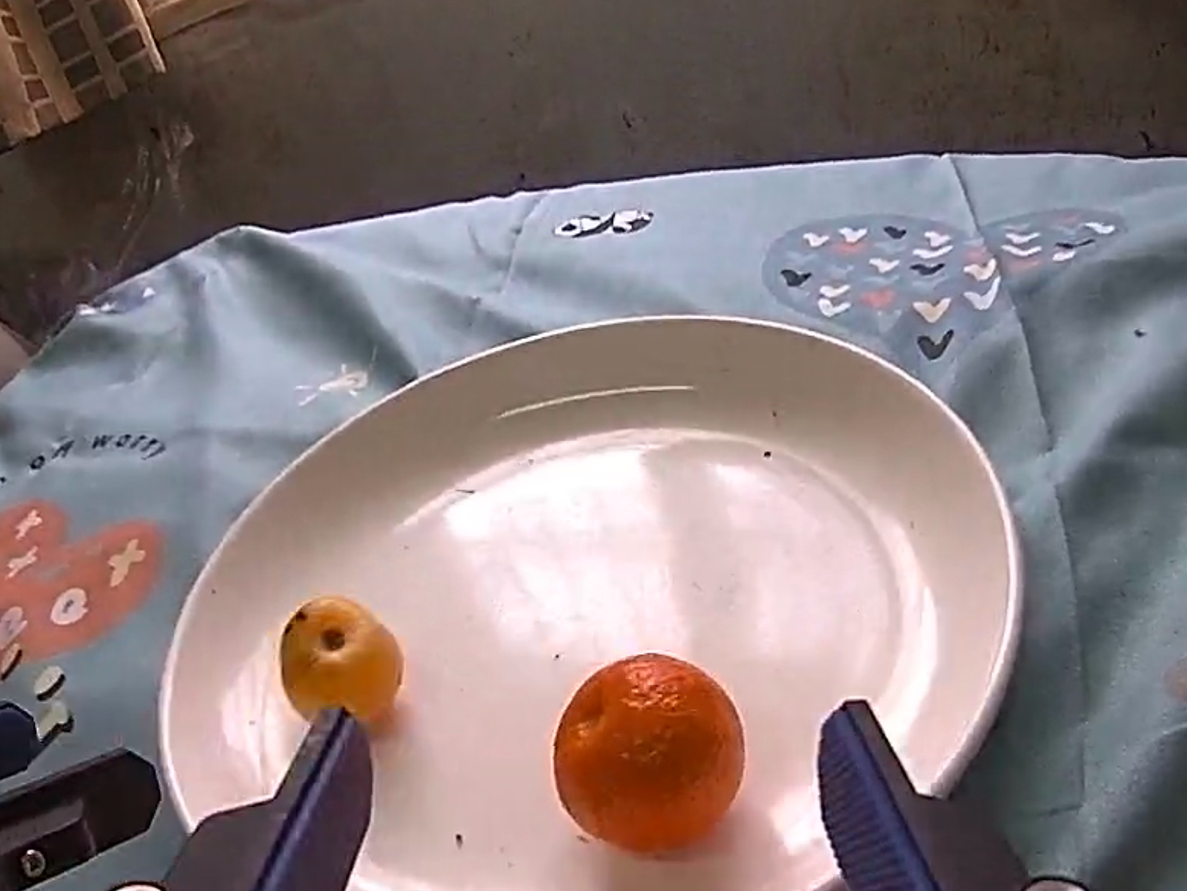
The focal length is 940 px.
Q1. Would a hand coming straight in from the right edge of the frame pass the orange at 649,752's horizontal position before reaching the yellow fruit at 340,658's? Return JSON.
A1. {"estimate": "yes"}

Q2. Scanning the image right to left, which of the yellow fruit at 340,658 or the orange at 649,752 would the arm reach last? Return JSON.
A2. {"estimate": "the yellow fruit"}

